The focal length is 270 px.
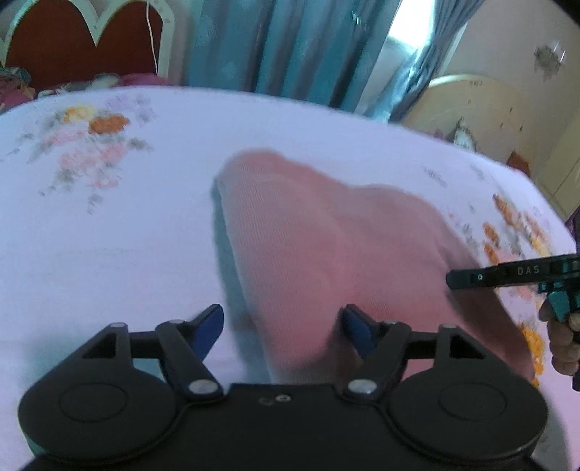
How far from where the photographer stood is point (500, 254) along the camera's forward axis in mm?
311

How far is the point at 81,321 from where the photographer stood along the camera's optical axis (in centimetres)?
13.2

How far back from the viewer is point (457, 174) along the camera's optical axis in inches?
17.65

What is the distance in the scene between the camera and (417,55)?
1.010 m

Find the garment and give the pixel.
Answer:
(326, 246)

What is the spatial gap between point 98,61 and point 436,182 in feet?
4.590

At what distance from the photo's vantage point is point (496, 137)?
1391 mm

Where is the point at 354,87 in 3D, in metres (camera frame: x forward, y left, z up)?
(1.095, -0.342, 0.751)

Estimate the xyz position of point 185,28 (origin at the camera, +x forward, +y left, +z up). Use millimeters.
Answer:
(836, 423, 950)

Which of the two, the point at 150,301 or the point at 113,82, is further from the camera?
the point at 113,82

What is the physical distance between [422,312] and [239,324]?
13.4cm

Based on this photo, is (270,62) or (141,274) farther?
(270,62)

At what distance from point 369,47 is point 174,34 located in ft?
2.880

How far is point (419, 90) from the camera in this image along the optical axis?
3.641ft

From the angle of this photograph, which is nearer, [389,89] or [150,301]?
[150,301]

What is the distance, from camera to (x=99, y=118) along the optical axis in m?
0.275

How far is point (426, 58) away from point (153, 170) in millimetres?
1436

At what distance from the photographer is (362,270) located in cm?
18.5
